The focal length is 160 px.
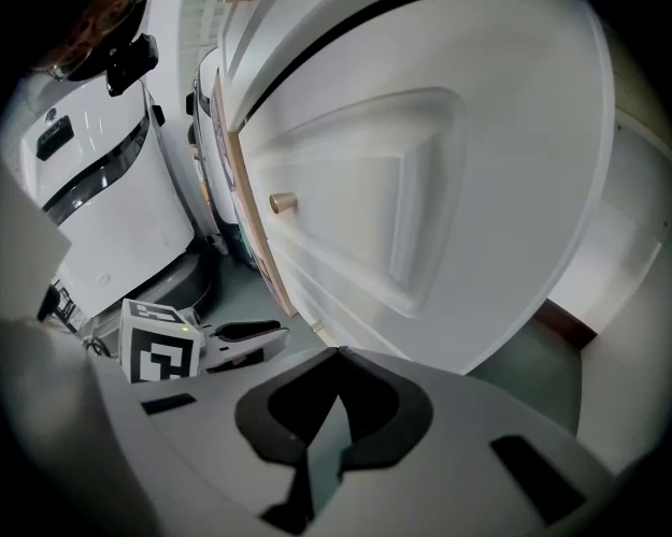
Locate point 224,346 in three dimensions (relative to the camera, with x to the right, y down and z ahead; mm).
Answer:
(-125, 86, 151)

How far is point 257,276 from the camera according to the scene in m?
0.714

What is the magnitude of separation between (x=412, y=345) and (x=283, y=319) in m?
0.492

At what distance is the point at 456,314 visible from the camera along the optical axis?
7.4cm

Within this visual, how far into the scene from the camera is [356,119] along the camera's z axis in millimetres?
68

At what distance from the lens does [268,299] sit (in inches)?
23.83

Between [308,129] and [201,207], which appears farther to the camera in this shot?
[201,207]

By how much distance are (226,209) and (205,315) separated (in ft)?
1.469

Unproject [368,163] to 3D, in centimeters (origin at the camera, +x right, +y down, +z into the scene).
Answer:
(1.7, -5.7, 7.8)

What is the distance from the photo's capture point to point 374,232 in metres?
0.099

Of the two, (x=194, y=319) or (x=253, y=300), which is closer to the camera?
(x=194, y=319)

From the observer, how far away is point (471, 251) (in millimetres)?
57

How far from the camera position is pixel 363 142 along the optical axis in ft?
0.239

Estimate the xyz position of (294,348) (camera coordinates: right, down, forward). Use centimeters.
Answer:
(-12.7, 24.0, 45.1)

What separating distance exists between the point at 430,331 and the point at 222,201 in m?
0.810

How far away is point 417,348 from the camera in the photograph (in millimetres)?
112

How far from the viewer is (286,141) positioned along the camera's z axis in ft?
0.406

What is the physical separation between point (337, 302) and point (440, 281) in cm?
13.4

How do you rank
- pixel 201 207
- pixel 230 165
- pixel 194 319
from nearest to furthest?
pixel 194 319
pixel 230 165
pixel 201 207

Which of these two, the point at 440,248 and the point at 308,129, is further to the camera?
the point at 308,129

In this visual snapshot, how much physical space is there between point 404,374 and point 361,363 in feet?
0.078

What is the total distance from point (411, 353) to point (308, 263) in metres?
0.158

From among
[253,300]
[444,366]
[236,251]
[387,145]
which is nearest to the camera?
[387,145]
